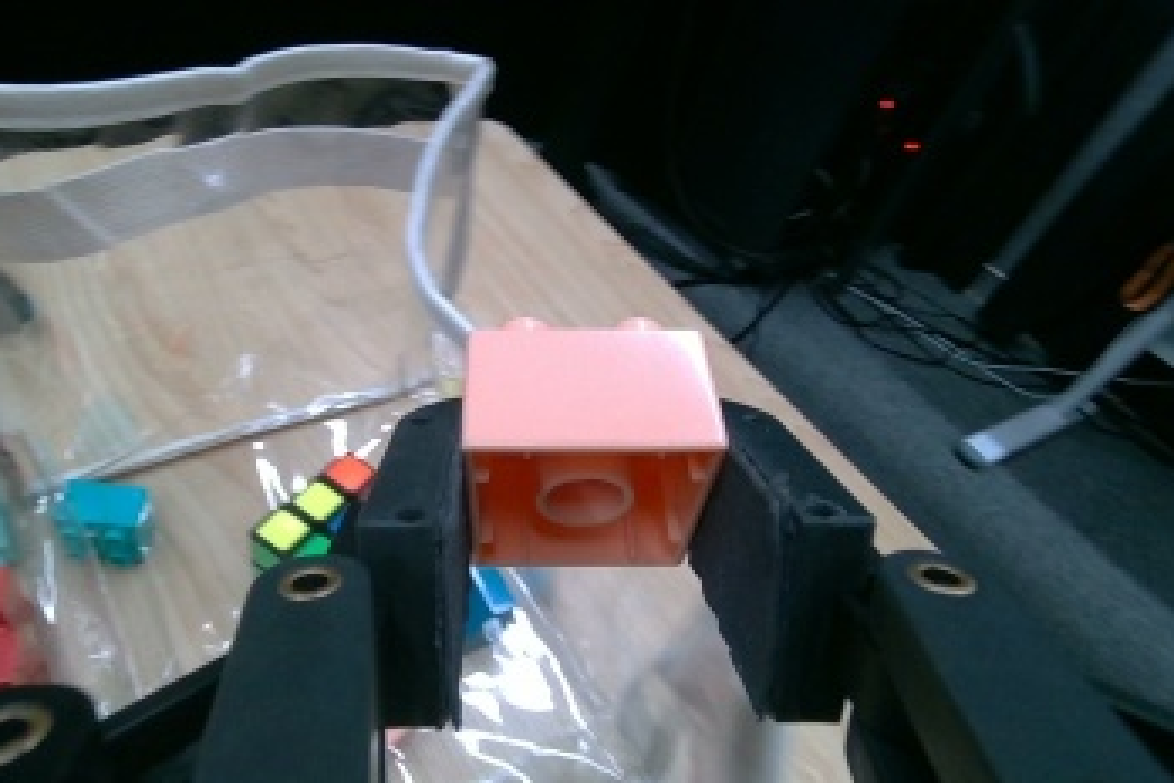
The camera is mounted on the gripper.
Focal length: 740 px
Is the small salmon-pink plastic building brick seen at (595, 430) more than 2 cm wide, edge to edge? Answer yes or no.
Yes.

